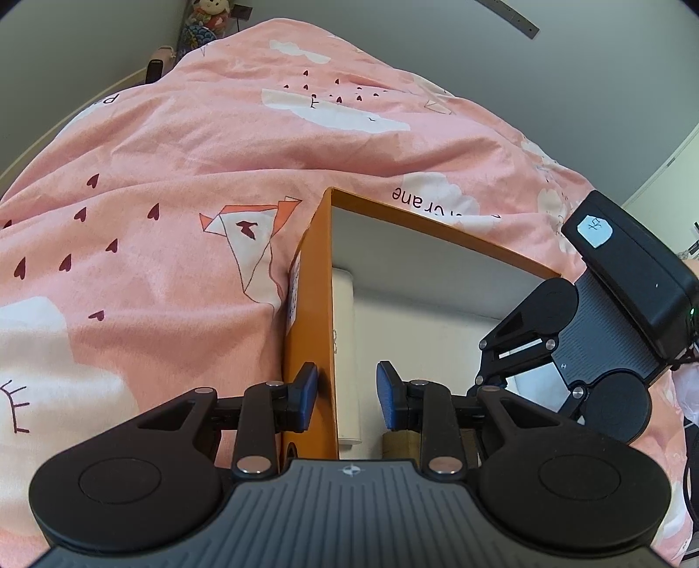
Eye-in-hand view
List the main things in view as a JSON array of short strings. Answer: ["open box", "patterned bedding", "black robot grippers", "stuffed toy", "wall"]
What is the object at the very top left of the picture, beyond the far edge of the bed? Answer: a stuffed toy
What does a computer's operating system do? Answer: It manages the computer's hardware and lets other programs run on it.
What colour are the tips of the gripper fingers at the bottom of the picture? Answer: blue-grey
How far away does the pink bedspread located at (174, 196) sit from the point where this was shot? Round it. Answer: 0.20 metres
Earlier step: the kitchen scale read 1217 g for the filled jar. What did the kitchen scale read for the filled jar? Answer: 1217 g
